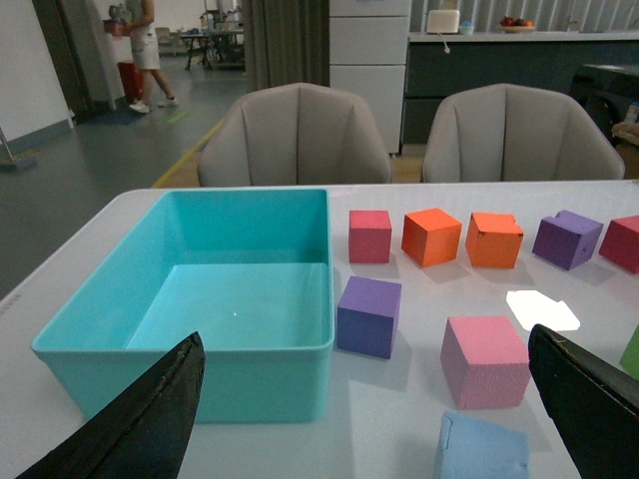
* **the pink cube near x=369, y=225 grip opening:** 2.3 inches
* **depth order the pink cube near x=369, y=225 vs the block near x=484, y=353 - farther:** the pink cube
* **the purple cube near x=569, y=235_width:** 3.1 inches
